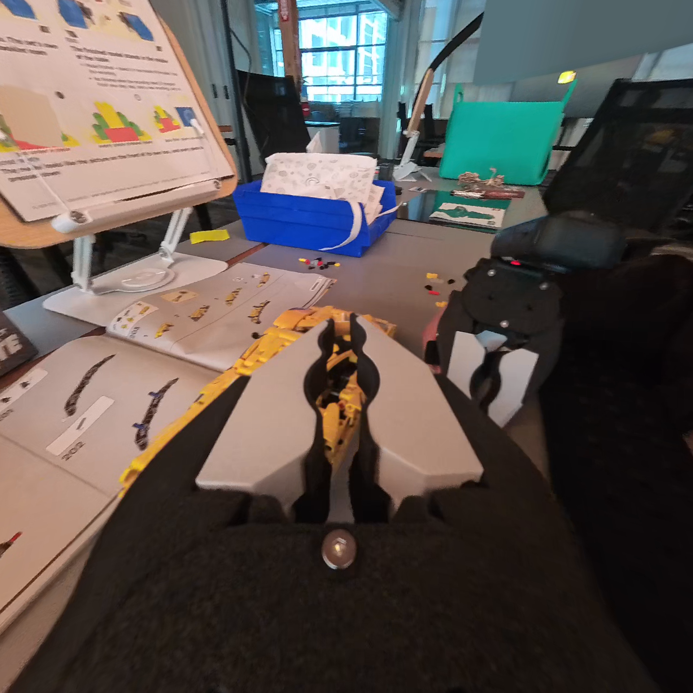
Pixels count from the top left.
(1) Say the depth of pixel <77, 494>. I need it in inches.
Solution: Approximately 8.1in.
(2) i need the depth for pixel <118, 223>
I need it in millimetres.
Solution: Depth: 338mm.
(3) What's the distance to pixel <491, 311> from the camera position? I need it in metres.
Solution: Close to 0.230m.
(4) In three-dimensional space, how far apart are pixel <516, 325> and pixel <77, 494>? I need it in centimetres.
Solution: About 34.6cm apart.
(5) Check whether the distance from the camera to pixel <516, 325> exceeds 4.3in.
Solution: yes
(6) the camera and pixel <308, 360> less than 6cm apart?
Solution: no
